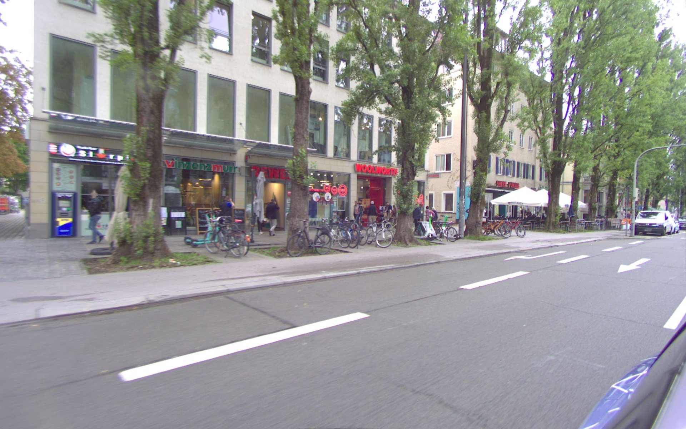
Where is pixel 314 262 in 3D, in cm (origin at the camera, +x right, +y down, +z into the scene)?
(-65, 136, 950)

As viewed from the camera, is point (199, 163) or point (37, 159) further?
point (199, 163)

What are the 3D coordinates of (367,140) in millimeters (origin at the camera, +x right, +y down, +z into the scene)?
(1981, -4685, 24640)

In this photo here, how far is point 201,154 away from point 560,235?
21.4 m

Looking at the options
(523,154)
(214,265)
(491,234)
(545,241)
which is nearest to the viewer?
(214,265)

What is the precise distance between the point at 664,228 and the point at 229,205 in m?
31.8

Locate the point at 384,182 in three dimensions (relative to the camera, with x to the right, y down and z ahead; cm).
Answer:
(337, -193, 2562)

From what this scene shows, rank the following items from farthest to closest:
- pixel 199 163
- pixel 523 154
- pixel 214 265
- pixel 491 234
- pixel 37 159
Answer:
pixel 523 154
pixel 491 234
pixel 199 163
pixel 37 159
pixel 214 265

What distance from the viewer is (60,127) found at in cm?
1314

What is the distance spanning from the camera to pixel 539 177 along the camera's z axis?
40.4 m

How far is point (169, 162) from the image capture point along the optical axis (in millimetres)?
15348

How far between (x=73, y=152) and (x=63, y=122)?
1.10 meters

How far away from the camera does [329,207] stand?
71.1 feet

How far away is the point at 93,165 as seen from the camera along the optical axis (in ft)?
45.8

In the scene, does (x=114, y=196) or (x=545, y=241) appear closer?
(x=114, y=196)

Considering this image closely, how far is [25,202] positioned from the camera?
41.6 feet

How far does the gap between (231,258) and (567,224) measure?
95.3ft

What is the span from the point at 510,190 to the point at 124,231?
33562mm

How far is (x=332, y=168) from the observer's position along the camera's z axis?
21332 millimetres

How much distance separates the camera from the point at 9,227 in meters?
17.7

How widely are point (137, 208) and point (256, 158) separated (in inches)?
382

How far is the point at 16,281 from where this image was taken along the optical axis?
21.4 ft

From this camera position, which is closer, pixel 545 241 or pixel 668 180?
pixel 545 241
